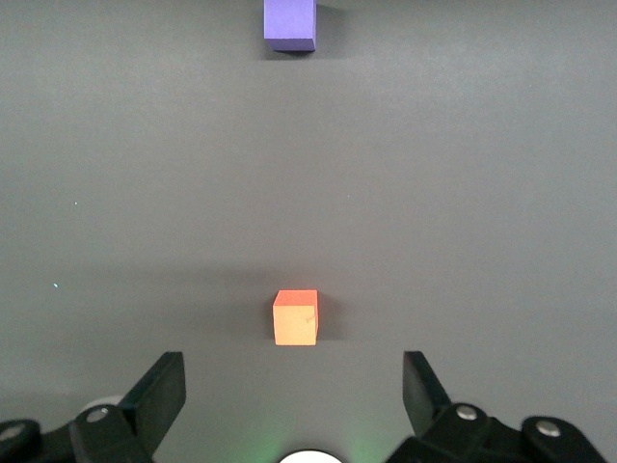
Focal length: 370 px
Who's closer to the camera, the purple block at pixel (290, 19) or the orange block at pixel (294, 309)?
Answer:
The purple block is closer to the camera.
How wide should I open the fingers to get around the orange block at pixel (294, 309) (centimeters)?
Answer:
Around 6.4cm across.
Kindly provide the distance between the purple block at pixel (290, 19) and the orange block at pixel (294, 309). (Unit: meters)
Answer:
Just about 0.379m.
